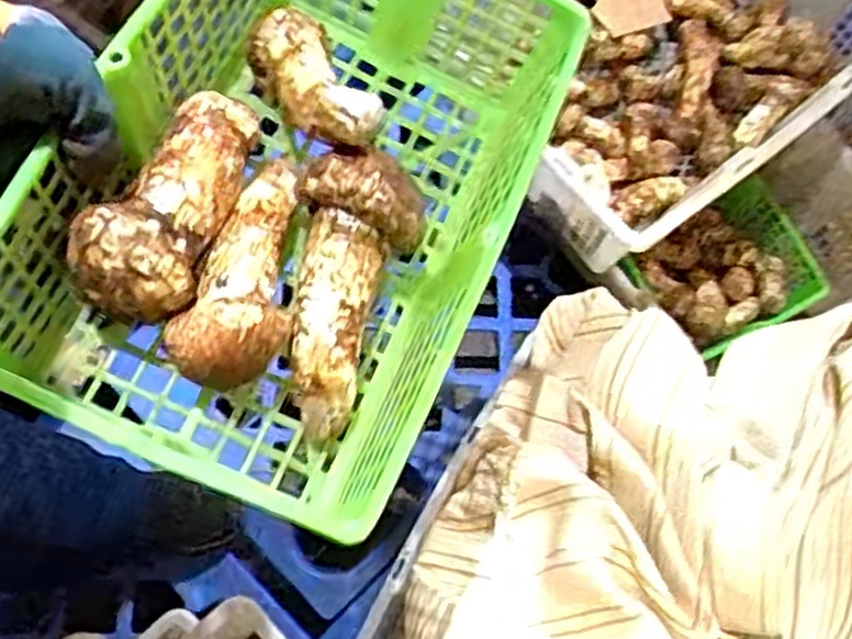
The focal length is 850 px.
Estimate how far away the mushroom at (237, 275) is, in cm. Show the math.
Edges: (297, 172), (181, 375)
Real size ≈ 12.9 cm
Size in pixels = √((297 − 181)² + (375 − 172)²) = 234 px
Distance = focal length × real size ÷ size in pixels = 850 × 12.9 ÷ 234 = 46.9 cm
